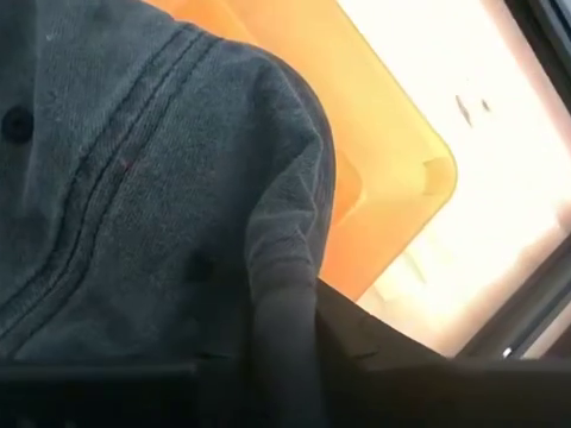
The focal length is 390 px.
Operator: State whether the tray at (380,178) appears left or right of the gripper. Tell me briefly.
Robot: To reach the tray at (380,178), the hand has to go right.
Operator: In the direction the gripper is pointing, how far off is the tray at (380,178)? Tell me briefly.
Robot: The approach depth from the fingertips to the tray at (380,178) is about 119 millimeters.
